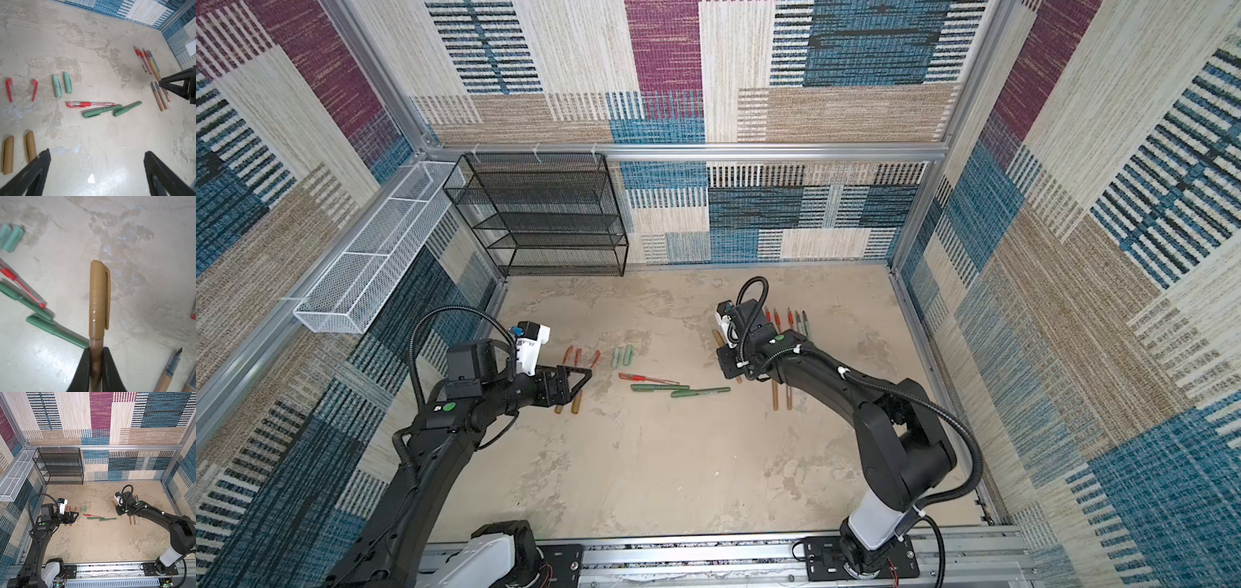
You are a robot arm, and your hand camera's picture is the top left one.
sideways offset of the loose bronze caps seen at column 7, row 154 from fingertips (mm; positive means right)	-157
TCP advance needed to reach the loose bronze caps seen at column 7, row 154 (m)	0.071
